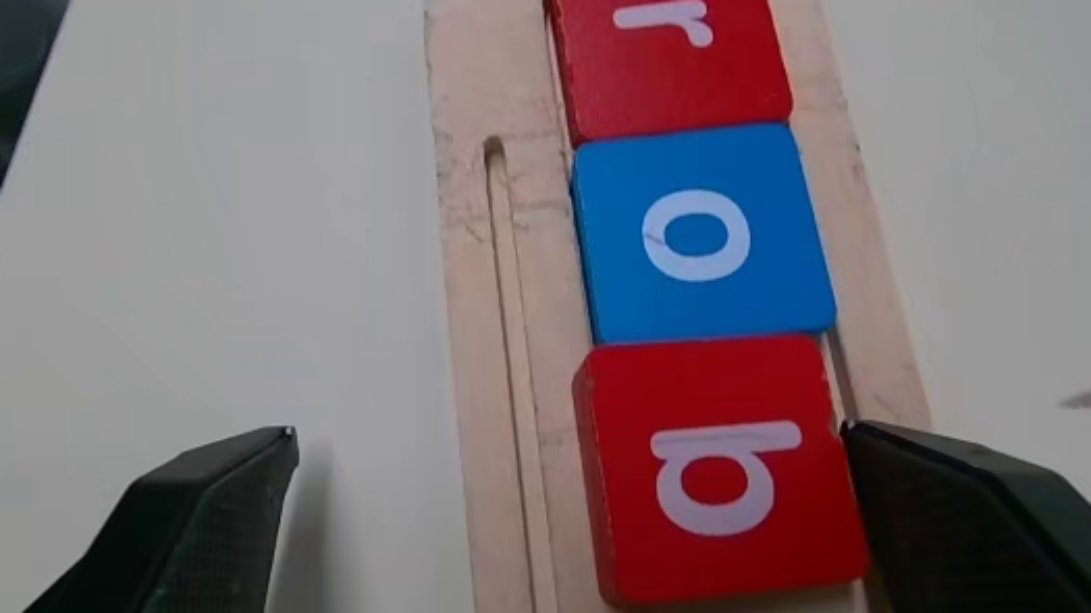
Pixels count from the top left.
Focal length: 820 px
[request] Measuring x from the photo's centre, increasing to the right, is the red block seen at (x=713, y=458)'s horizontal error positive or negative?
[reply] positive
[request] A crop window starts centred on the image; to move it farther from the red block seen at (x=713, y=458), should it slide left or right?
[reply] left
